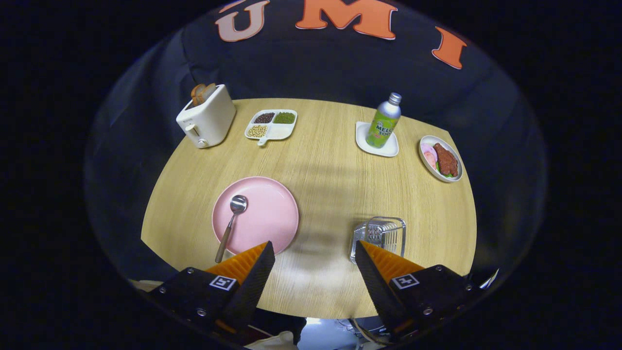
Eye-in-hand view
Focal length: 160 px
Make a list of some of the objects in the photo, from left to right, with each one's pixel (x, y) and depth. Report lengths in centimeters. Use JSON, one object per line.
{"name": "white toaster", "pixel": [207, 124], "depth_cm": 35.4}
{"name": "spoon", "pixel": [238, 203], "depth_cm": 33.6}
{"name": "pink plate", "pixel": [271, 213], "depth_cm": 33.7}
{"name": "white divided tray", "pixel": [275, 131], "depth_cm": 45.6}
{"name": "green bottle", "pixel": [387, 115], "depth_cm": 32.0}
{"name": "metal wire basket", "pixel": [388, 233], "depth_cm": 30.2}
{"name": "brown meat", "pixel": [447, 163], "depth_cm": 37.9}

